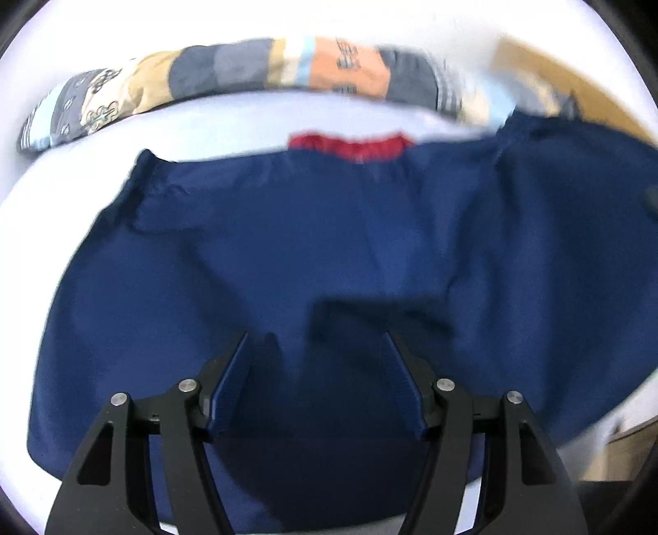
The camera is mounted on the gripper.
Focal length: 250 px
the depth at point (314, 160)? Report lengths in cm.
About 22.5 centimetres from the camera.
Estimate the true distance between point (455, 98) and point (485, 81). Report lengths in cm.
Estimated: 16.1 centimetres.
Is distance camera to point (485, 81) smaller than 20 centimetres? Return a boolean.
False
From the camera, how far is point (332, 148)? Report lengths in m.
It's roughly 0.246 metres from the lens.
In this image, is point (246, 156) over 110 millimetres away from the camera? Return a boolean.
True
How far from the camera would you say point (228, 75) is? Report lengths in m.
0.382 metres or so.
